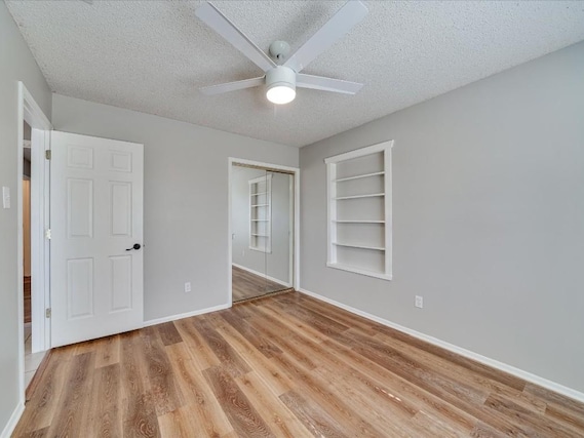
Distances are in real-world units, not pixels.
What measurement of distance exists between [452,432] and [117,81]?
361 centimetres

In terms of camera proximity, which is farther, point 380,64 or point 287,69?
point 380,64

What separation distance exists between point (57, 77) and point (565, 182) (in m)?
4.12

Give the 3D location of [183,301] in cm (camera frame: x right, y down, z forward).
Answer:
(-137, 103, 308)

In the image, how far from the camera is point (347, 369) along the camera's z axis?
2043 millimetres

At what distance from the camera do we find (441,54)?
6.09 feet

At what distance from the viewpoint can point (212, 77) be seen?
2.13m

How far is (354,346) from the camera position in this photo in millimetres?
2423

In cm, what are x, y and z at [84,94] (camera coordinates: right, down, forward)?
(-206, -124, 243)

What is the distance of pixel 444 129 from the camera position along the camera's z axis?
8.01ft

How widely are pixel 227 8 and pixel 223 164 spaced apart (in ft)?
6.94

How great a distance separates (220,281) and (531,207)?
333cm

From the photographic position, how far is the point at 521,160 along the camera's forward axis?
199cm

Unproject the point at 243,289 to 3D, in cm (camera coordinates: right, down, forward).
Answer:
(-83, 122, 424)

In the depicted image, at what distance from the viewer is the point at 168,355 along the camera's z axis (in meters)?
2.23

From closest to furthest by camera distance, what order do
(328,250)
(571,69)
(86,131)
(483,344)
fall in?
1. (571,69)
2. (483,344)
3. (86,131)
4. (328,250)

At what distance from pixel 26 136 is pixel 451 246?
487 centimetres

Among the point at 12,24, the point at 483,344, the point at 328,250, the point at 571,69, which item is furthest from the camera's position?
the point at 328,250

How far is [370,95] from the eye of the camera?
8.09ft

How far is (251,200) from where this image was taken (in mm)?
5389

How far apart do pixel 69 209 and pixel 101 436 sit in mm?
1941

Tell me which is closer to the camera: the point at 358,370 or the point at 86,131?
the point at 358,370
